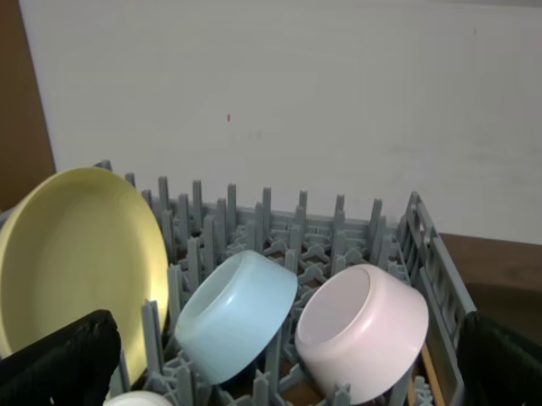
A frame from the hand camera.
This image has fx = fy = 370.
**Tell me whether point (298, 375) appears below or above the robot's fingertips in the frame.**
In the frame, point (298, 375) is below the robot's fingertips.

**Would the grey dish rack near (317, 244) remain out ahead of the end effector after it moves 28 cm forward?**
yes

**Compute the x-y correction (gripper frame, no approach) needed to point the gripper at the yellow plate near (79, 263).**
In the tool frame, pointing the fingers straight at the yellow plate near (79, 263) calls for a shift of 16.6 cm to the left and 10.2 cm down.

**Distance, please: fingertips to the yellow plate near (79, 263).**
The yellow plate near (79, 263) lies roughly 26.0 cm from the fingertips.

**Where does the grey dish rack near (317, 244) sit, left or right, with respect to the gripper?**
With the gripper as reference, the grey dish rack near (317, 244) sits to the right.

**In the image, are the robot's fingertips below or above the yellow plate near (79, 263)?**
The robot's fingertips appear below the yellow plate near (79, 263) in the image.

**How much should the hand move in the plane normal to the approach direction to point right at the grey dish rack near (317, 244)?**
To center the grey dish rack near (317, 244) on the tool axis, the gripper moves 4.8 cm to the right and 21.4 cm down.

